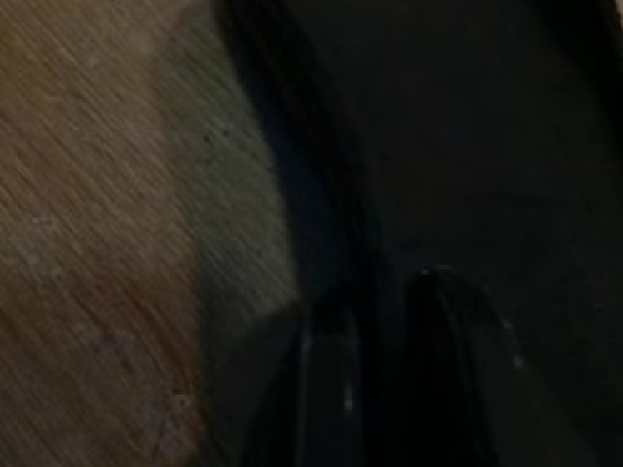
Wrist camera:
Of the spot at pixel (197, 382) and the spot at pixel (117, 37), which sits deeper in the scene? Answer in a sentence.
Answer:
The spot at pixel (117, 37) is the farther one.
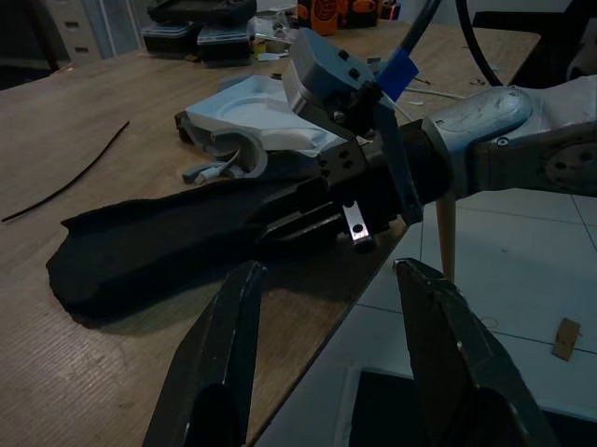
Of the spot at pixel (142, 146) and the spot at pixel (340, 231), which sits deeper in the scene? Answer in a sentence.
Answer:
The spot at pixel (142, 146) is the farther one.
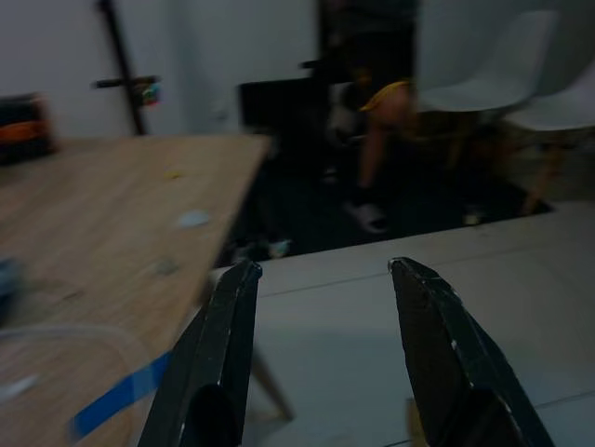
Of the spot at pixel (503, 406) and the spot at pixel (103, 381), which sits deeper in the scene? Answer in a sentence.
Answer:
The spot at pixel (103, 381) is the farther one.
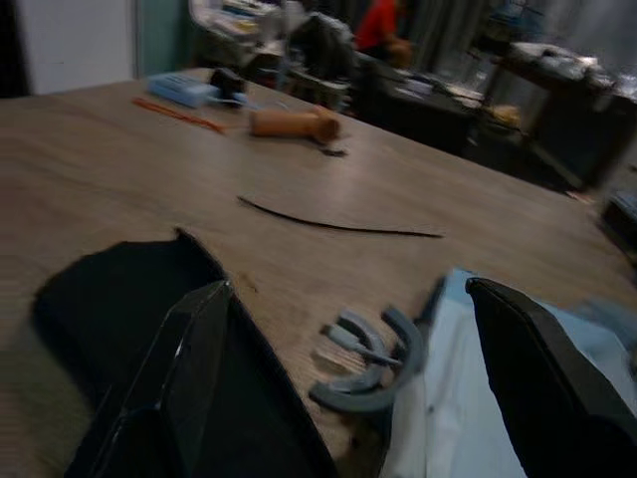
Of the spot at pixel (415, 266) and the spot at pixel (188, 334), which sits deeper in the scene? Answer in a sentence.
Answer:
The spot at pixel (415, 266) is the farther one.
